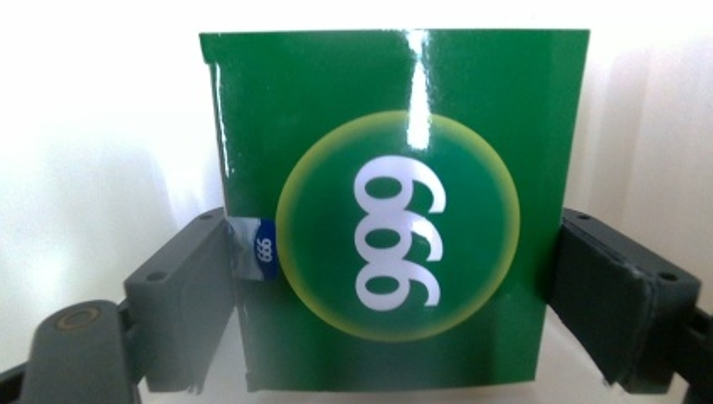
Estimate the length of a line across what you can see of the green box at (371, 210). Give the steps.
Real size ≈ 7.4 cm
Opposite edges: (227, 210), (560, 210)
Apparent size = 560 - 227 = 333 px
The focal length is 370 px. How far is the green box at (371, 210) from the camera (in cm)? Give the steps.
Depth = focal length * real size / apparent size = 370 * 7.4 / 333 = 8.2 cm
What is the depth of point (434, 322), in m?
0.09
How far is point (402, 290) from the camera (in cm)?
8.5
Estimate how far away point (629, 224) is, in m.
0.17
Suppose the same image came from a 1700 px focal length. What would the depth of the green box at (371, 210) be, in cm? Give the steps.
Depth = focal length * real size / apparent size = 1700 * 7.4 / 333 = 37.8 cm
